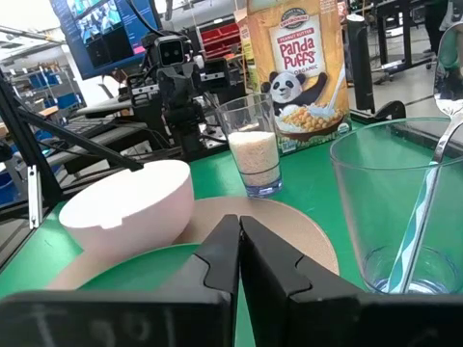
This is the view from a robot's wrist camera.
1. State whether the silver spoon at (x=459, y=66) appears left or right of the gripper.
right
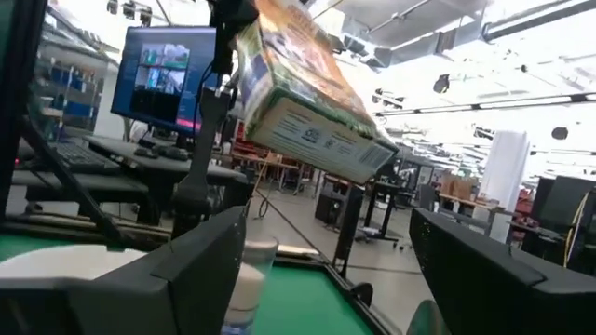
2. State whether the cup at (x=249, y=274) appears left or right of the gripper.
left
